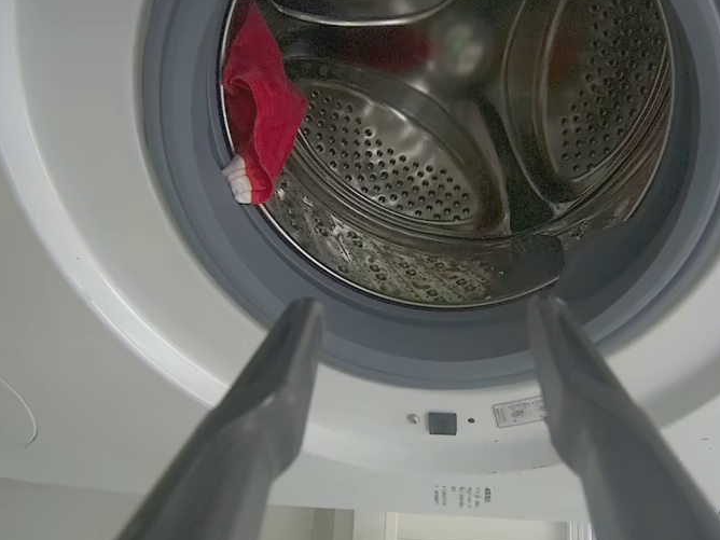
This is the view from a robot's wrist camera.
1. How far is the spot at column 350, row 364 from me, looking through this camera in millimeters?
About 391 mm
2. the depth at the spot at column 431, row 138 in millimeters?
About 688 mm
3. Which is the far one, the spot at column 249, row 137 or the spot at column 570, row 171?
The spot at column 570, row 171
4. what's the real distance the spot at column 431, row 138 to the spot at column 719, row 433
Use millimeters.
About 479 mm
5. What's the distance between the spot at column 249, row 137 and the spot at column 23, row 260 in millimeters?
About 167 mm
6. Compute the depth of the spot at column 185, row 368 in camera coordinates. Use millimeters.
About 413 mm
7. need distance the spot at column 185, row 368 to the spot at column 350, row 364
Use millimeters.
About 123 mm
